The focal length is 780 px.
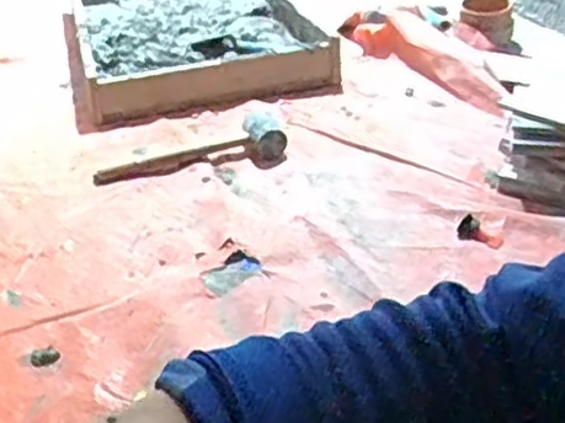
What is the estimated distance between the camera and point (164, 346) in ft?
3.09

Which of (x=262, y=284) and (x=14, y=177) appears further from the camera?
(x=14, y=177)

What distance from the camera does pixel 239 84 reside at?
1584mm

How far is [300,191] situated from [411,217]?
0.603 feet

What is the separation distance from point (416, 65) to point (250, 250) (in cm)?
67.5

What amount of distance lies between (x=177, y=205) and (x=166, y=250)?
0.422 feet

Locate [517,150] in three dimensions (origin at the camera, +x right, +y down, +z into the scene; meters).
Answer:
(0.342, -0.092, 1.214)

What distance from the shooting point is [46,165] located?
1.41 meters

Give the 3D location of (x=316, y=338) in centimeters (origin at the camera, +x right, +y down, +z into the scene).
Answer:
(1.1, 4.5, 28.6)

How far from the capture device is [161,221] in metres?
1.23

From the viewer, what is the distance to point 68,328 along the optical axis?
3.285ft

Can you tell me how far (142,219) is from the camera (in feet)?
4.04

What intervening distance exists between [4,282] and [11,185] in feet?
0.99

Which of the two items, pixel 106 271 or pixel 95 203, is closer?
pixel 106 271

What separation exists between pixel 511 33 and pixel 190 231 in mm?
939

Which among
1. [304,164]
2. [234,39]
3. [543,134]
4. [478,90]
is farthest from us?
[234,39]

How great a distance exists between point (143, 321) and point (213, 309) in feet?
0.30

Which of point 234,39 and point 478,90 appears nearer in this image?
point 478,90

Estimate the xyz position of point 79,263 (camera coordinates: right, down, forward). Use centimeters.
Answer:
(-29.7, 7.8, 112.6)

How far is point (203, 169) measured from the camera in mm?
1357

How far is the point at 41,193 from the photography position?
1315mm

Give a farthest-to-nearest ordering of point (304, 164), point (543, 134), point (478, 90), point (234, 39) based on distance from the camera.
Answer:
point (234, 39) → point (478, 90) → point (304, 164) → point (543, 134)

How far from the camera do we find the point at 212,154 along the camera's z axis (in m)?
1.41
